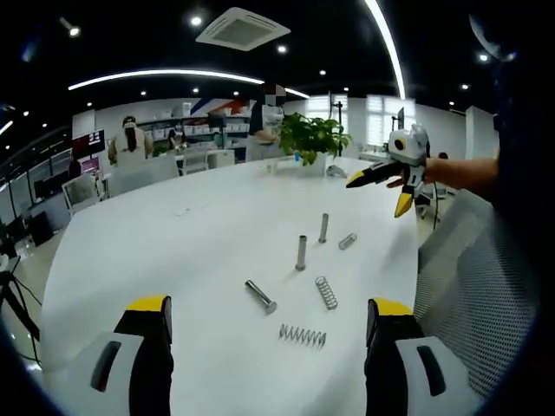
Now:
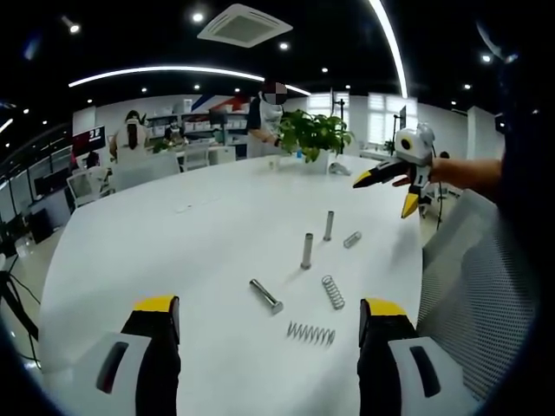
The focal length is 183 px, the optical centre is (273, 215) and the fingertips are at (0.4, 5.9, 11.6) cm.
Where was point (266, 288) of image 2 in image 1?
[261, 288]
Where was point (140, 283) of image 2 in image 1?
[136, 285]
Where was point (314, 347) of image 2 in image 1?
[306, 349]
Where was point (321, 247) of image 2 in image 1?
[316, 249]
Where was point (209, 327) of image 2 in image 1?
[204, 327]
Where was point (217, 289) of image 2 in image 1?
[212, 290]
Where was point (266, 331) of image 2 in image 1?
[260, 332]
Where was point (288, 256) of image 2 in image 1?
[283, 258]
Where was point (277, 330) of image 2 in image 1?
[270, 331]
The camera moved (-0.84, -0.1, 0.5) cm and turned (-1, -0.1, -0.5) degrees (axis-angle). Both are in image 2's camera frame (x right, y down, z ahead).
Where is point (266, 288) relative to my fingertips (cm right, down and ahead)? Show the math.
In image 1: (261, 288)
Lens distortion: small
Without the rotation = (261, 288) rotated by (1, 0.1, 0.5) degrees = (261, 284)
Parallax in x = 261 - 266 = -5 px, too small to triangulate
Depth by eye ≈ 23.6 cm
Right of the camera ≈ -1.0 cm
Down from the camera ≈ 10.0 cm
From the fingertips = (right, down, depth) - fingertips = (-1.0, 10.0, 23.6) - (0.4, 5.9, 11.6) = (-1.4, 4.1, 12.0) cm
Would closing now pinch that exact spot? no
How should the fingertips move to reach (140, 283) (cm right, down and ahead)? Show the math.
In image 1: (136, 285)
Lens distortion: too large to triangulate
Depth by eye ≈ 21.7 cm
Right of the camera ≈ -21.0 cm
Down from the camera ≈ 10.8 cm
From the fingertips = (right, down, depth) - fingertips = (-21.0, 10.8, 21.7) - (0.4, 5.9, 11.6) = (-21.4, 4.9, 10.1) cm
Would closing now pinch that exact spot? no
